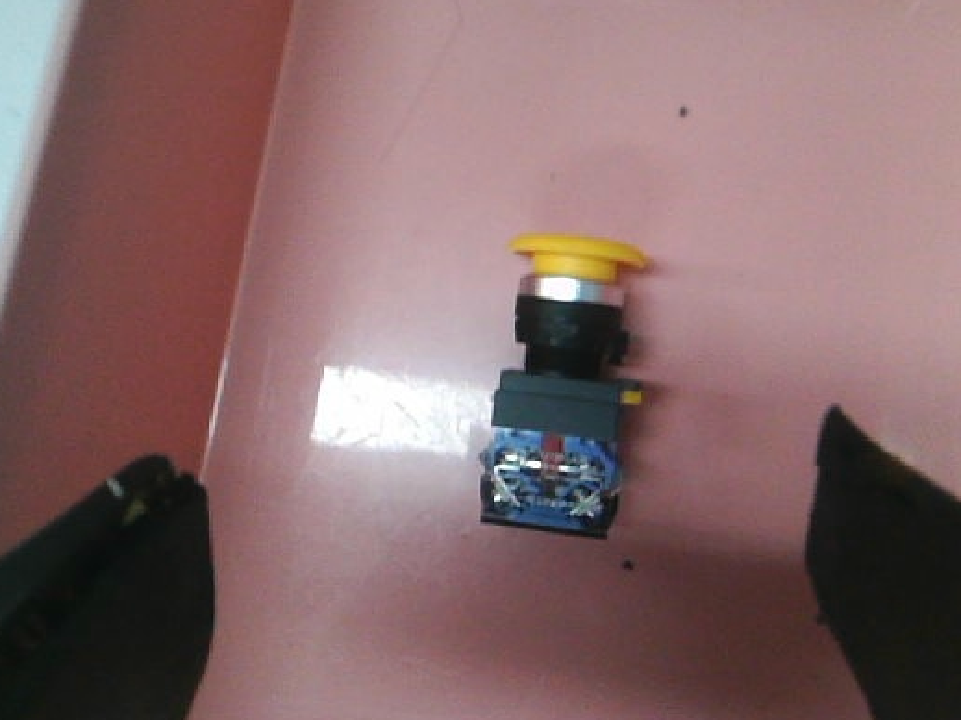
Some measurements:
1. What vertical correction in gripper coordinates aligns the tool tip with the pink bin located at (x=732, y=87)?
2.6cm up.
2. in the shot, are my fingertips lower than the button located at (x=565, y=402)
Yes.
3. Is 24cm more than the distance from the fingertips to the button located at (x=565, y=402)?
Yes.
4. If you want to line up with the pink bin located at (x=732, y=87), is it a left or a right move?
Right.
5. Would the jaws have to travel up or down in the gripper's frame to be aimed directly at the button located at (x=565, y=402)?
Down.
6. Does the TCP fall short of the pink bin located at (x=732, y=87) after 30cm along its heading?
No.
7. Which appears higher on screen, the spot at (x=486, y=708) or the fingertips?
The fingertips.
